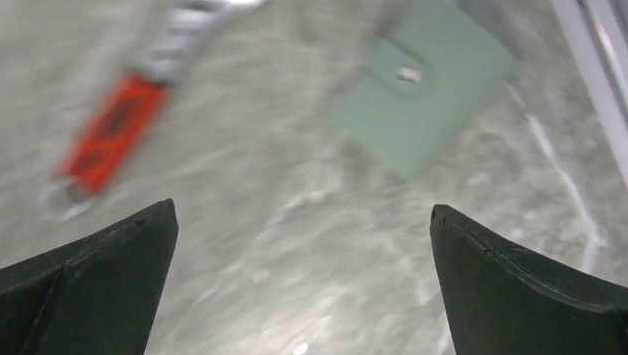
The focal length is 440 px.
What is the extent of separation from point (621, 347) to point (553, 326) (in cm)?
1.6

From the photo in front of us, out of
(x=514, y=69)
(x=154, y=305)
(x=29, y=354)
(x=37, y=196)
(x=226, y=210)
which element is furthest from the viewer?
(x=37, y=196)

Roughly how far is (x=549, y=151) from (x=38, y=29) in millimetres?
404

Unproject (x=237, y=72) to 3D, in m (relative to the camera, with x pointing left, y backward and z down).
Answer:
(0.058, -0.325, -0.080)

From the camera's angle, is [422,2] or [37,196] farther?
[37,196]

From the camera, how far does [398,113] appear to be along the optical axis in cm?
31.2

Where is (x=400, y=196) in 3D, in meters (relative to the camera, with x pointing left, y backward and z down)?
(-0.064, -0.320, 0.014)

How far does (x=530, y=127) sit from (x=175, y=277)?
0.293 metres

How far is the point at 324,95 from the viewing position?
318mm

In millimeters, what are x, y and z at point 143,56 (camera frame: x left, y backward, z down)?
(133, -335, -95)

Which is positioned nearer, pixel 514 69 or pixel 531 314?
pixel 531 314

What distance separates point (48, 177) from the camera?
36.1cm

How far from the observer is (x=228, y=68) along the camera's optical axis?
326 mm

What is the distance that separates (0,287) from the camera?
3.00 inches

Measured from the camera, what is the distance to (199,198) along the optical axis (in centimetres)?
34.3

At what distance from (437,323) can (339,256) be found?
8.8cm

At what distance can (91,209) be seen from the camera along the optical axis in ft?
1.175

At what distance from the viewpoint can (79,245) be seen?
102 millimetres

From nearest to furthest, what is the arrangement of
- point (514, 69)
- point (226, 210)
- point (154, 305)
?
1. point (154, 305)
2. point (514, 69)
3. point (226, 210)

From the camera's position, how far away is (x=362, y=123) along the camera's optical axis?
31.7cm

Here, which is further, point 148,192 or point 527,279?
point 148,192

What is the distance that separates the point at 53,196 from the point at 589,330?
15.57 inches

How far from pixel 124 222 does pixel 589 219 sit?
307mm
